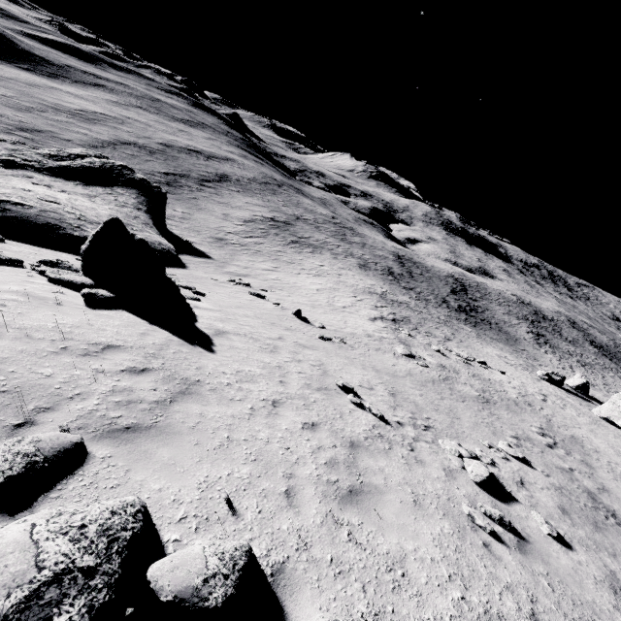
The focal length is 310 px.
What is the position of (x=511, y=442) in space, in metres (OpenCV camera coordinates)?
(8.36, 5.50, 12.89)

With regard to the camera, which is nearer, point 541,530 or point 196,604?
point 196,604

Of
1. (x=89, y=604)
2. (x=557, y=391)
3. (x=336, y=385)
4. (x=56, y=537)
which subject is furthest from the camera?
(x=557, y=391)

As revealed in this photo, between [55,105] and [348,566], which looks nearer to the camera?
[348,566]

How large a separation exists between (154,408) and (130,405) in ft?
1.35

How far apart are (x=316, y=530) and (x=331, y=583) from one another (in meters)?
0.75

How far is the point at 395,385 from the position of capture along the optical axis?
13.8 meters

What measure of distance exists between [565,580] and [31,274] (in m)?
16.9

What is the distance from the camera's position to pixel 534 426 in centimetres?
1623

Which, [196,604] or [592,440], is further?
[592,440]

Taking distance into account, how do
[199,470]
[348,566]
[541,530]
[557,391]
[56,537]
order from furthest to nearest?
[557,391]
[541,530]
[199,470]
[348,566]
[56,537]

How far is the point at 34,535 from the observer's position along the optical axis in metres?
2.95

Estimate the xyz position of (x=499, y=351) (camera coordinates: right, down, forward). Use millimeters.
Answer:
(25927, 5665, 42656)

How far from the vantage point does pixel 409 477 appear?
7195mm

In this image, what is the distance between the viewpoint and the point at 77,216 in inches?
831

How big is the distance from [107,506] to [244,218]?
5248 cm

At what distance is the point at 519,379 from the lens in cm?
2722

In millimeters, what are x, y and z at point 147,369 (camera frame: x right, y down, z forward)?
(-3663, 1315, 6957)

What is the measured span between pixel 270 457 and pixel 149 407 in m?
2.44

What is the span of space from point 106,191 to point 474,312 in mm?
62667

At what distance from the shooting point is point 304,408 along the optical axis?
27.4 feet

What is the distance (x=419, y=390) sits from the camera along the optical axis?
572 inches

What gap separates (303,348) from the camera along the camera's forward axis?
13.4m
